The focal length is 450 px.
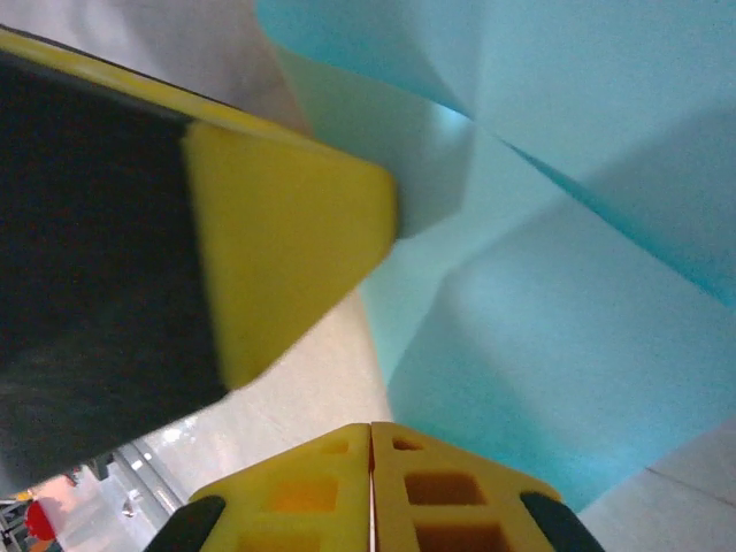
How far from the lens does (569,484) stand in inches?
3.04

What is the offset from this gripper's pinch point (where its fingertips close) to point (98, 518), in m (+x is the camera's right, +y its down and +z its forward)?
(-0.232, 0.174, 0.297)

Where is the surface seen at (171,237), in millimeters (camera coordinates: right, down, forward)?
(-22, -5, 51)

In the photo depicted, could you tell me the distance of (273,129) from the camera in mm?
75

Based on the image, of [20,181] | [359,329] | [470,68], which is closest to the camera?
[20,181]

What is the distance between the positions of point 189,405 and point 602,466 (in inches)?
2.54

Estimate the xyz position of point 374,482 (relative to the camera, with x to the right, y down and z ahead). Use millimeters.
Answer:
(2, 31, 68)

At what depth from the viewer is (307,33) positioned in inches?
3.25

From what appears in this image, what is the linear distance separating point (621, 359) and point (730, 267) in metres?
0.019

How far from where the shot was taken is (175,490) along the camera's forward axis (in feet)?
0.742

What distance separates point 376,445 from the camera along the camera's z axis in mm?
79

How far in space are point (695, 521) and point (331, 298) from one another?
0.206 feet

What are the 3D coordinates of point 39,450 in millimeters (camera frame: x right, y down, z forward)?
(-41, 22, 57)

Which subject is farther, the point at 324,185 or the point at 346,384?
the point at 346,384

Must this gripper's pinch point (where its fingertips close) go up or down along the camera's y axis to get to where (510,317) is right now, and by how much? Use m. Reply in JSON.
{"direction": "up", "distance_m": 0.028}

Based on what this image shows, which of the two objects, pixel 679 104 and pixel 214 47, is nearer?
pixel 679 104

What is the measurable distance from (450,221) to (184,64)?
0.260ft

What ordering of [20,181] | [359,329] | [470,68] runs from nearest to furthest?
1. [20,181]
2. [470,68]
3. [359,329]

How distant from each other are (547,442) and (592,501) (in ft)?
0.039

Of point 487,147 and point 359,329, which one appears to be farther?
point 359,329

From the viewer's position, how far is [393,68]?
7.4 centimetres

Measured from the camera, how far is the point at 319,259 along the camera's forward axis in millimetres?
65

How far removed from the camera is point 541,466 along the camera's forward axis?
8.0 centimetres

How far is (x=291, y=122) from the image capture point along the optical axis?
9.3cm

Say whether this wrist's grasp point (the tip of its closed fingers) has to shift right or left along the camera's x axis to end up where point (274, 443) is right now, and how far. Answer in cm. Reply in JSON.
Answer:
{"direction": "left", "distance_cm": 2.9}

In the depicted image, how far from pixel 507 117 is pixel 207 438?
16.3 cm

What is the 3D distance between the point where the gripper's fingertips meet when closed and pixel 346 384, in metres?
0.019
